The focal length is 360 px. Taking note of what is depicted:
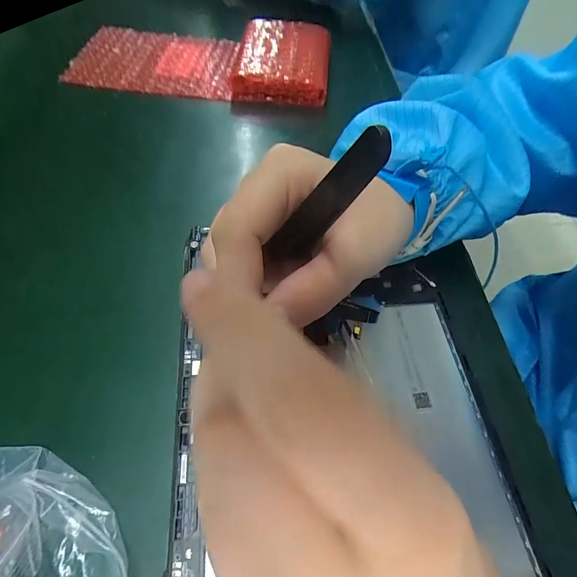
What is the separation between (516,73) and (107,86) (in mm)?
364

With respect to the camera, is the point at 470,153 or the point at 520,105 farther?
the point at 520,105

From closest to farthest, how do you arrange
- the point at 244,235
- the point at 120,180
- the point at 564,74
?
the point at 244,235, the point at 564,74, the point at 120,180

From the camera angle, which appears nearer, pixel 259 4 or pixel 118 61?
pixel 118 61

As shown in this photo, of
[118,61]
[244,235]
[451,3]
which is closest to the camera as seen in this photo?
[244,235]

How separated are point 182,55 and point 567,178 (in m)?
0.39

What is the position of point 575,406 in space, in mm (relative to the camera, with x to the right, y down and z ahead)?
(182, 75, 231)

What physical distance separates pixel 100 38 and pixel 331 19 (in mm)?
325

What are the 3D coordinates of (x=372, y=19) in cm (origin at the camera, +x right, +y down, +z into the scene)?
(12.2, -38.9, 52.7)

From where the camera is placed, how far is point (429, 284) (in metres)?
0.21

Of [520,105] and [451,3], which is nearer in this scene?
[520,105]

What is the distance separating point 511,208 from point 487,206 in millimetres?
14

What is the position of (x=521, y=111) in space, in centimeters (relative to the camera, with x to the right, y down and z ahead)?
(15.4, -11.7, 24.1)

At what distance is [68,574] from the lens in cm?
15.6

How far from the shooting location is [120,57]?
0.40 meters

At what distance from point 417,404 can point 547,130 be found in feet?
0.64

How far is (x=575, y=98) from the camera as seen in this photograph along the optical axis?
0.21 metres

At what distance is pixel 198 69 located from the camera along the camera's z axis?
387 mm

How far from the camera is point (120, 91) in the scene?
360 mm

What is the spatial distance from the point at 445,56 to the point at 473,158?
1.699ft

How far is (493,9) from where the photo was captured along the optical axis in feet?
1.90

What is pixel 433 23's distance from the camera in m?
0.61

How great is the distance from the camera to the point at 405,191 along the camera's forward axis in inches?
6.52
